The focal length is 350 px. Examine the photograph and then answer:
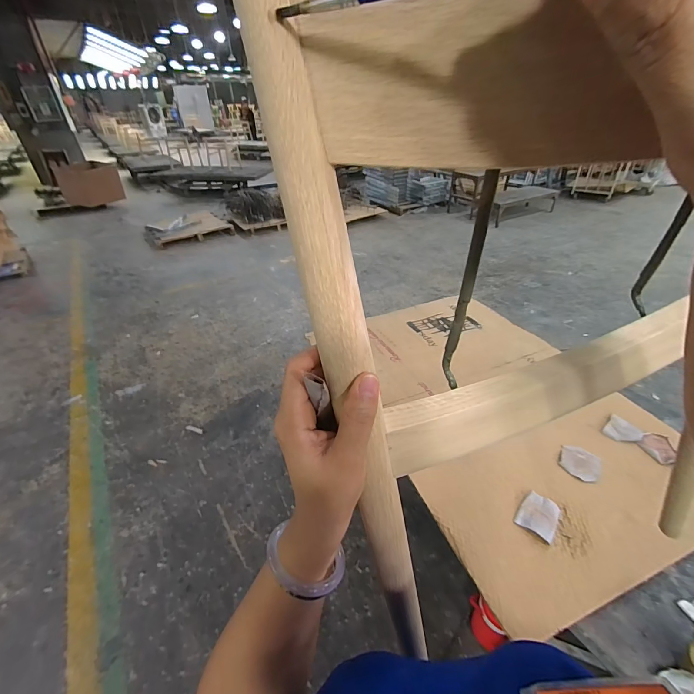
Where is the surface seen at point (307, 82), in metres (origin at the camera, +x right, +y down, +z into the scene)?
(-0.019, -0.129, 0.168)

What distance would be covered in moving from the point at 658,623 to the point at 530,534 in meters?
0.277

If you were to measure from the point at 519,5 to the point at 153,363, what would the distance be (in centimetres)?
292.6

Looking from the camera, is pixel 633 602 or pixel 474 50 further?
pixel 633 602

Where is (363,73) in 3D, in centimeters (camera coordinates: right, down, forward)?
(0.8, -12.7, 16.1)

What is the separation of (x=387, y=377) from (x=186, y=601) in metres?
1.171

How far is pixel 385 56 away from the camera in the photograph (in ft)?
0.506

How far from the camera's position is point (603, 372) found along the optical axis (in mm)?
336

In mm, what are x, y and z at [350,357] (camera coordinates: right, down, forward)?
(2, 7, 228)

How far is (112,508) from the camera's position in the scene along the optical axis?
167.6 centimetres

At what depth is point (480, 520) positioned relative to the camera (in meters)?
0.951

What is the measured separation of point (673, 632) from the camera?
74.1 centimetres

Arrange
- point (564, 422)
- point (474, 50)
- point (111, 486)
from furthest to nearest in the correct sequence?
point (111, 486) > point (564, 422) > point (474, 50)

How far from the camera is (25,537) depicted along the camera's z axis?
155.1 centimetres

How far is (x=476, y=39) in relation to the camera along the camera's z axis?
0.470ft

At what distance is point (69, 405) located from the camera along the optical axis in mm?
2278

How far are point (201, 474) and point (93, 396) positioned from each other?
1.140 m

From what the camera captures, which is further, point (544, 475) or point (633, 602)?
point (544, 475)

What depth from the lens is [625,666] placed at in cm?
70.0

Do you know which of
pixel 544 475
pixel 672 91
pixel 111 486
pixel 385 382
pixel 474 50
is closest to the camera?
pixel 672 91

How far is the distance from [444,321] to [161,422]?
179.4 centimetres

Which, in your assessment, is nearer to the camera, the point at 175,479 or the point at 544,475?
the point at 544,475
